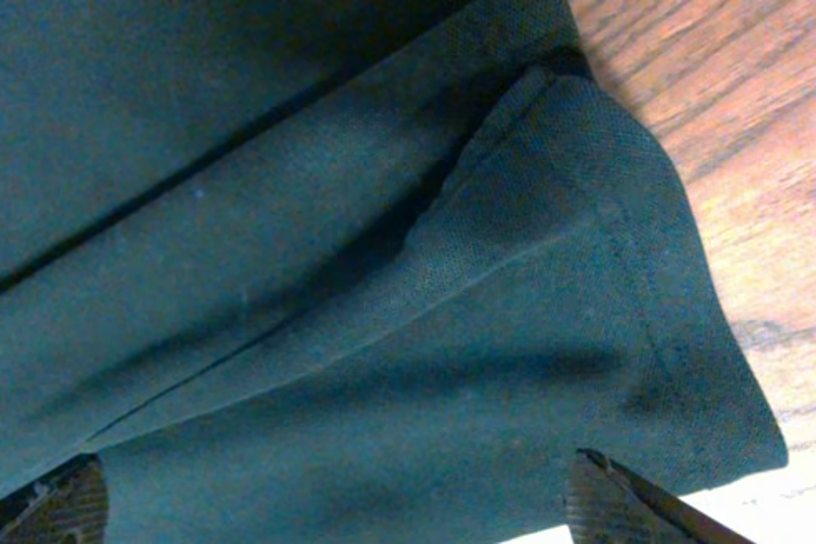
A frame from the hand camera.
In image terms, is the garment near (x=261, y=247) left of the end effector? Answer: yes
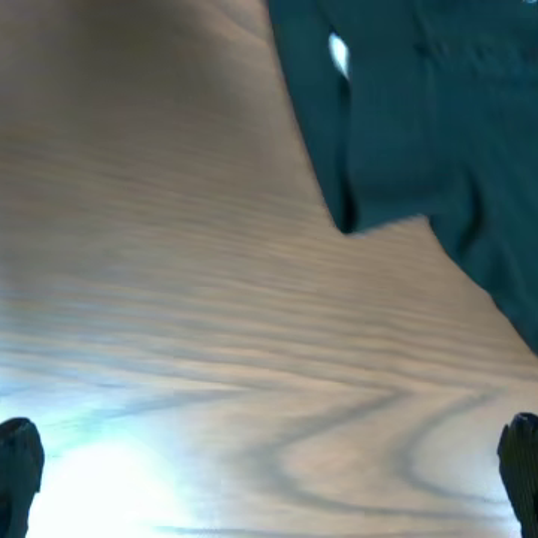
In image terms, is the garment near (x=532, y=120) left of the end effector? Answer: no
